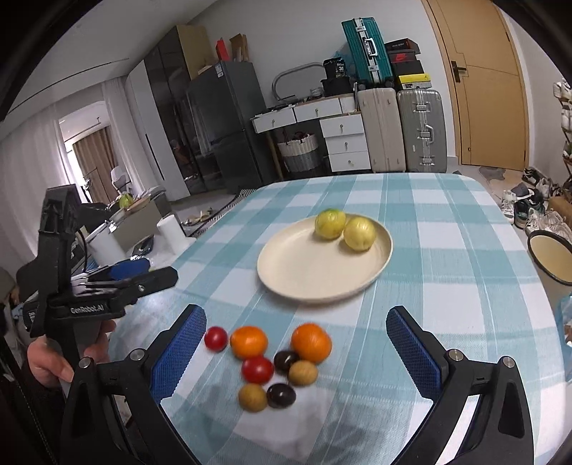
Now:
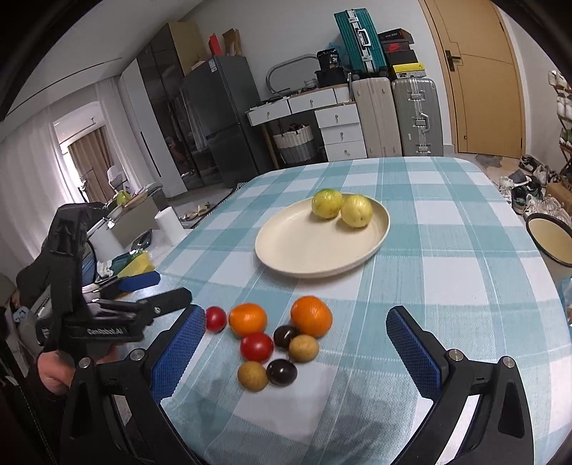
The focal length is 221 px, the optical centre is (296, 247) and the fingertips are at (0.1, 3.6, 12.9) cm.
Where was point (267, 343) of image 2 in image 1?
[267, 366]
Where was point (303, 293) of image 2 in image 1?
[304, 318]
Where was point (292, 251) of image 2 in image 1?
[294, 273]
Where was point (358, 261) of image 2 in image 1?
[359, 288]
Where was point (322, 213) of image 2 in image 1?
[325, 233]
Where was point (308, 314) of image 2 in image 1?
[309, 342]
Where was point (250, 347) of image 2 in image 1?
[251, 370]
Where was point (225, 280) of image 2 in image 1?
[226, 298]
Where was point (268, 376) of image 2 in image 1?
[268, 398]
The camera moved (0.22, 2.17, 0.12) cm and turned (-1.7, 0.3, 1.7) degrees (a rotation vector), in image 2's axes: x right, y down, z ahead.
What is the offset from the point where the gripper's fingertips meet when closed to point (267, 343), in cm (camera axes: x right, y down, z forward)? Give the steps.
In image 1: (267, 366)
Lens distortion: too large to triangulate
Depth ≈ 19.8 cm
Right of the camera ≈ -2.8 cm
Down from the camera ≈ 9.2 cm
Offset = (right, down, depth) - fingertips = (-2.8, 9.2, 19.8) - (0.1, 3.6, 12.9) = (-2.9, 5.6, 6.9) cm
Is that point where the fingertips would close? no
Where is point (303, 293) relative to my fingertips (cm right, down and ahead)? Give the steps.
In image 1: (304, 318)
Lens distortion: small
Corrected for the turn = (304, 318) rotated by (1.7, -0.3, -1.7) degrees = (305, 311)
Shift in y = 311 - 293 = 18 px
Pixels from centre = 311 - 247 = 64 px
Depth = (focal length · move down - pixels from centre · move ahead) / shift = (221 · 2.17 - 64 · 0.12) / 18 = (479.57 - 7.68) / 18 = 471.89 / 18 = 26.2 cm
Right of the camera ≈ 0.9 cm
Down from the camera ≈ 5.6 cm
Offset = (right, down, depth) - fingertips = (0.9, 5.6, 26.2) - (0.1, 3.6, 12.9) = (0.8, 2.0, 13.3) cm
Is that point where the fingertips would close? no
